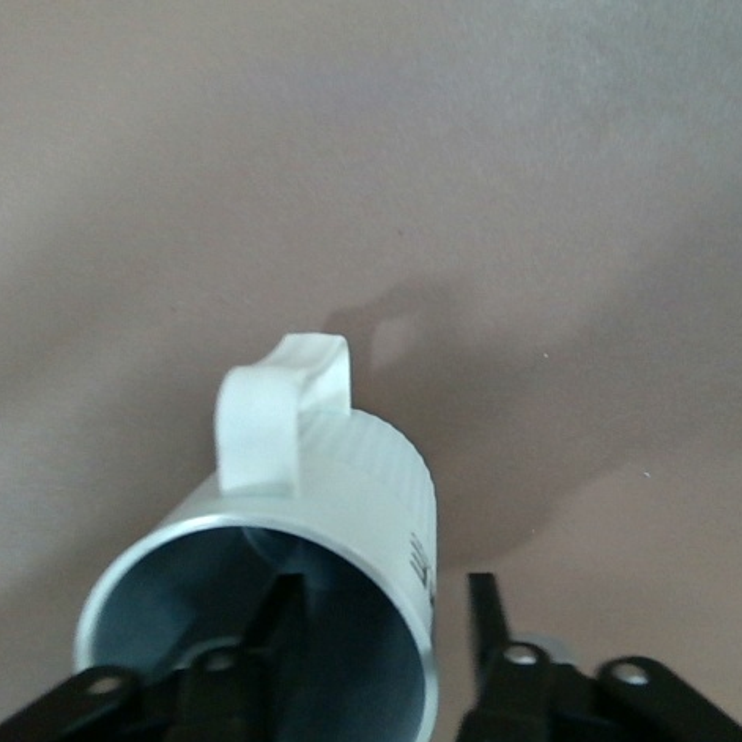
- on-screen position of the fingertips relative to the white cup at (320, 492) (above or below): below
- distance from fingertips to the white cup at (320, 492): 4.1 centimeters
